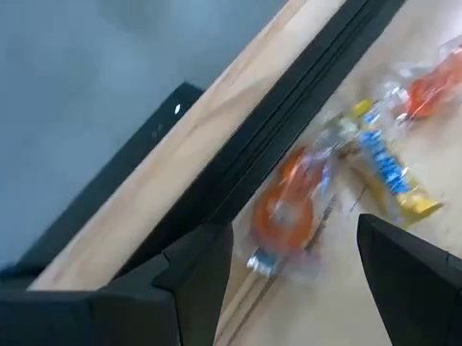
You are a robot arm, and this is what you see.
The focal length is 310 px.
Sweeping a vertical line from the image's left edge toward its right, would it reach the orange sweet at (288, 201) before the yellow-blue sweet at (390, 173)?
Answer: yes
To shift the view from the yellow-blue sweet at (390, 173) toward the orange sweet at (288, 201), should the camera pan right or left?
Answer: left
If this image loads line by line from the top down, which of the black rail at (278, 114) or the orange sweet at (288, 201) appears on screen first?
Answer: the black rail
